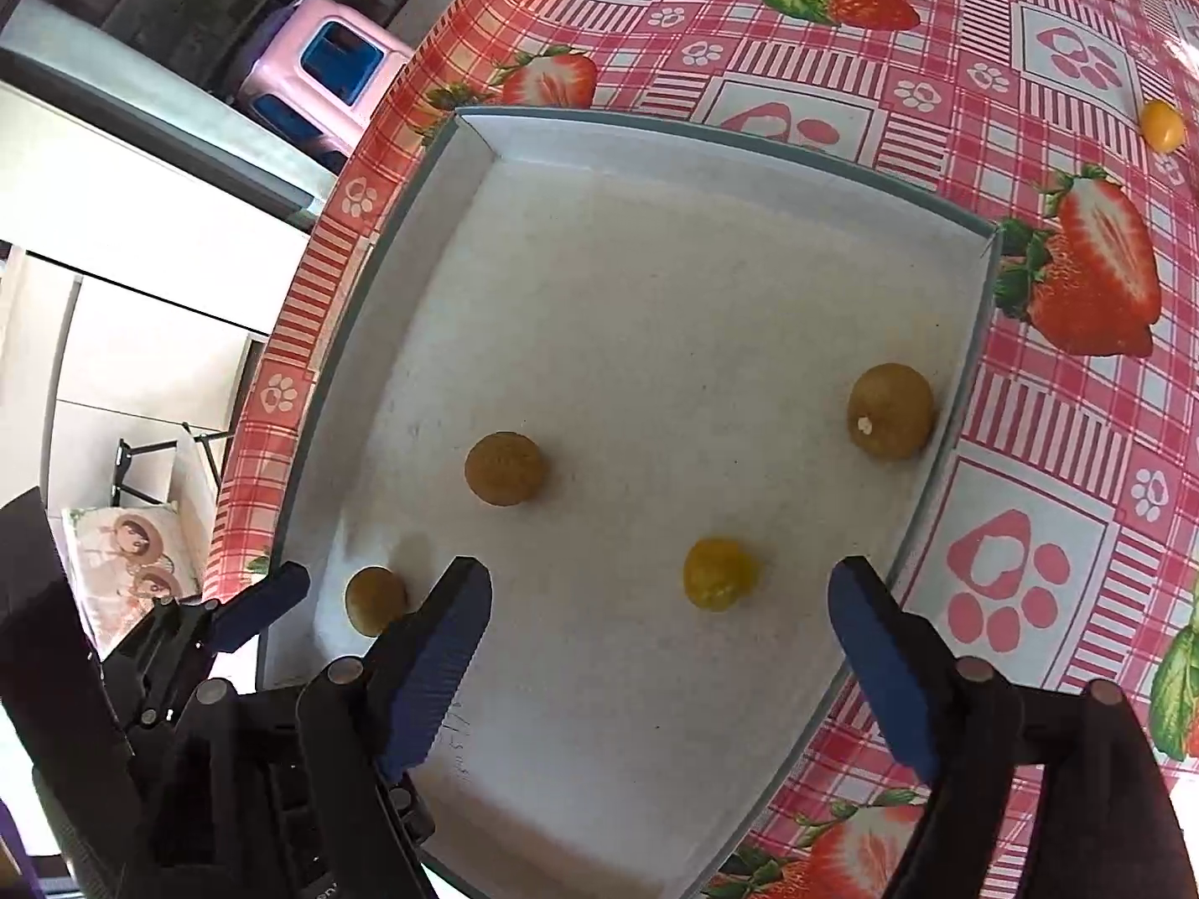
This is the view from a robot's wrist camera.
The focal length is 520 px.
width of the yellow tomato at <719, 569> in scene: 2.1 centimetres
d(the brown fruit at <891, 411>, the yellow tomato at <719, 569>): 6.3 centimetres
